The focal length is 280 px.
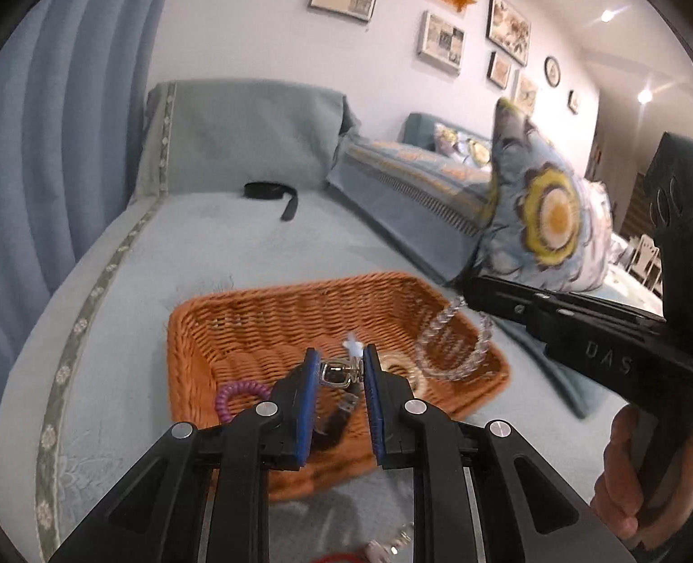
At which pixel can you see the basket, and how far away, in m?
(253, 318), 0.269 m

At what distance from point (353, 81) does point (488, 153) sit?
0.77 metres

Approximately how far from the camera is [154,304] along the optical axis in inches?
12.27

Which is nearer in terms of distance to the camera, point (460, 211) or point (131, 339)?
point (131, 339)

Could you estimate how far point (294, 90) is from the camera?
34.76 inches

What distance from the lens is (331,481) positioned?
5.14 inches

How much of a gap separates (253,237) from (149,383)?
0.39 metres

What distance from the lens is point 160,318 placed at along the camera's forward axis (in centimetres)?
29.2

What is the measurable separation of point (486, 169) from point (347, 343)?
127.2 cm

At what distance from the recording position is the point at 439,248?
562 millimetres

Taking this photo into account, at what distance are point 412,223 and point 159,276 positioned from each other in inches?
21.40

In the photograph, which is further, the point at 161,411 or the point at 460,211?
the point at 460,211

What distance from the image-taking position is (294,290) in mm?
284

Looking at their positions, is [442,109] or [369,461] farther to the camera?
[442,109]

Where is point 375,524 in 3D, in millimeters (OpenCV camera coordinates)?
(23, 181, 148)

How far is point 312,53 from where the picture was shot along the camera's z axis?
0.92 meters

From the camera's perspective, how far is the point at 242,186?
0.92m

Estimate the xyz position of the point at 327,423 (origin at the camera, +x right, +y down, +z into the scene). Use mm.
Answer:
(-13, 101, 180)
